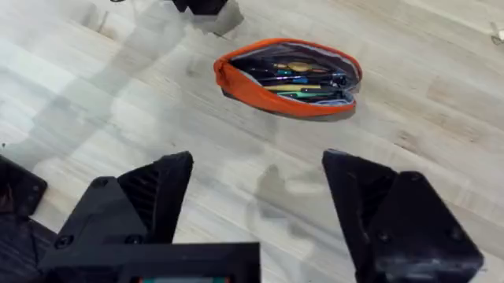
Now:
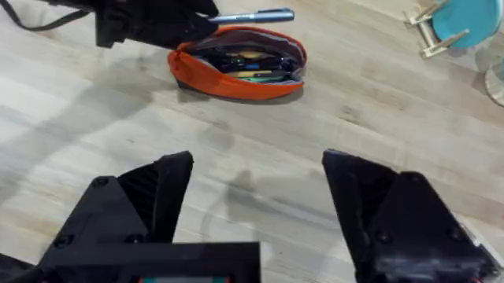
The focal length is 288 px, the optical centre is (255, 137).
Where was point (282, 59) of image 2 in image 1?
[333, 74]
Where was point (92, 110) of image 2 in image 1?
[140, 110]
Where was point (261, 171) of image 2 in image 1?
[294, 189]
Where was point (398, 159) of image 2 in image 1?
[462, 199]
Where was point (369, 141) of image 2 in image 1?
[427, 173]
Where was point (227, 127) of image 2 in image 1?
[267, 141]
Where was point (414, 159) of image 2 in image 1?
[482, 201]
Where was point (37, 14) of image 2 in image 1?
[101, 15]
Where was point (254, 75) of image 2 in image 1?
[301, 90]
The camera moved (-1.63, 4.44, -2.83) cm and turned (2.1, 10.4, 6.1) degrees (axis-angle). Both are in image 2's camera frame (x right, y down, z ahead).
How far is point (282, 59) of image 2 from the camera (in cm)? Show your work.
Match in image 1: (333, 74)
Lens distortion: small
With the camera's turn undone = (333, 74) rotated by (-2.1, -10.4, -6.1) degrees = (272, 82)
Disparity in y = 82 - 59 = 23 px
Pixels from centre = 82 - 137 = -55 px
Depth = (focal length · move down - pixels from centre · move ahead) / disparity = (288 · 4.44 - (-55) · (-2.83)) / 23 = (1278.72 - 155.65) / 23 = 1123.07 / 23 = 48.8 cm
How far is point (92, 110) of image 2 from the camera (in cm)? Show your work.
Match in image 1: (140, 110)
Lens distortion: small
With the camera's turn undone = (140, 110) rotated by (-2.1, -10.4, -6.1) degrees = (72, 135)
Disparity in y = 135 - 110 = 25 px
Pixels from centre = 135 - 137 = -2 px
Depth = (focal length · move down - pixels from centre · move ahead) / disparity = (288 · 4.44 - (-2) · (-2.83)) / 25 = (1278.72 - 5.66) / 25 = 1273.06 / 25 = 50.9 cm
